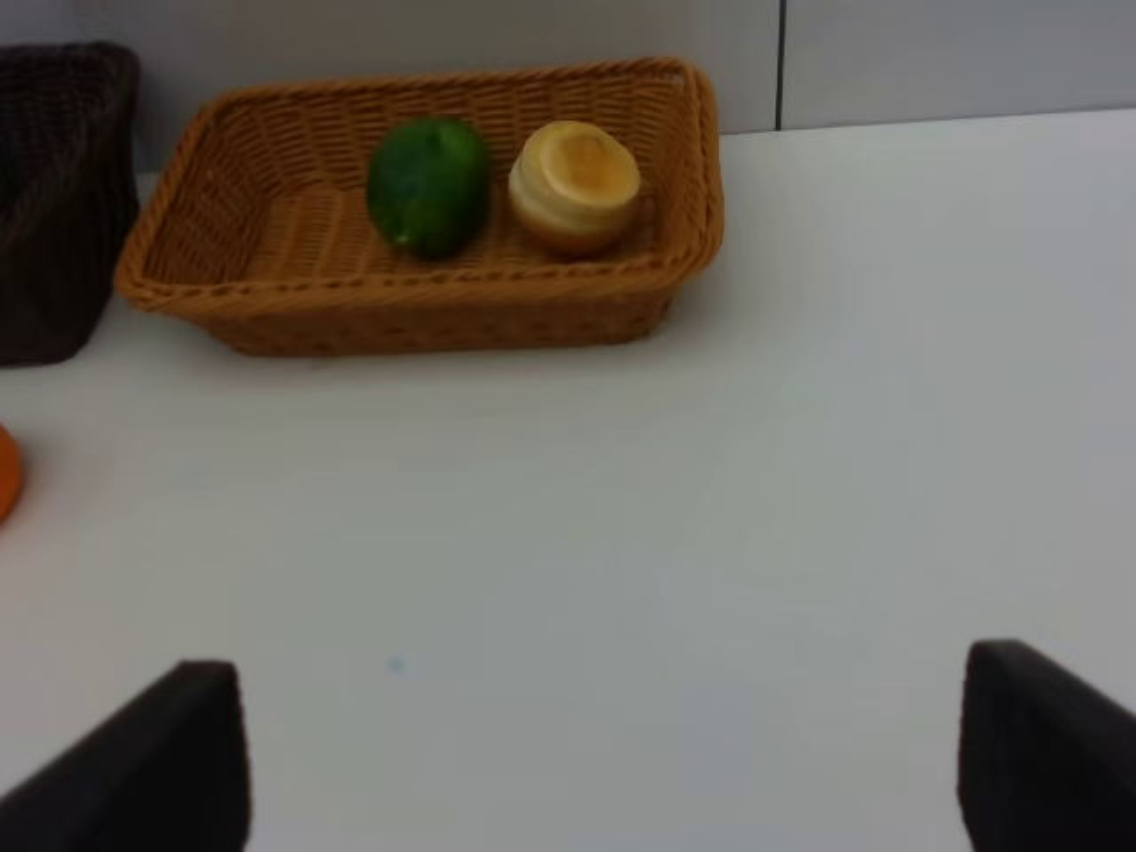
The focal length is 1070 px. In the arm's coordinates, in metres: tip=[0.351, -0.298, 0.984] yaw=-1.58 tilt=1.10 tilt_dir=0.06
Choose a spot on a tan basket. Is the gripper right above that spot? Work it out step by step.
Tan basket: pixel (425, 304)
Spot straight below the gripper: below the image
Offset right in the image ~ -0.097 m
Offset up in the image ~ 0.311 m
Image right, in the arm's axes = (cos(yaw), sin(yaw)) = (cos(-1.58), sin(-1.58)) = (-0.009, -1.000)
Image up, in the arm's axes = (-sin(yaw), cos(yaw)) = (1.000, -0.009)
Move = offset right * image right + offset up * image up = -0.097 * (-0.009, -1.000) + 0.311 * (1.000, -0.009) = (0.312, 0.094) m
Goal = tip + move = (0.351, -0.298) + (0.312, 0.094) = (0.663, -0.204) m
Length of the move = sqrt(0.312**2 + 0.094**2) = 0.326 m
Lined up (within 0.02 m)? 0.326 >= 0.02, so no
